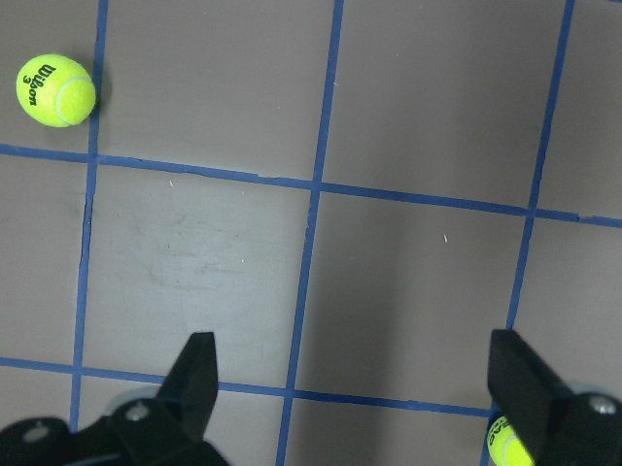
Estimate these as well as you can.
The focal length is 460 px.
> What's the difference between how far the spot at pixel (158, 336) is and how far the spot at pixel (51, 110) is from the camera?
8.1 centimetres
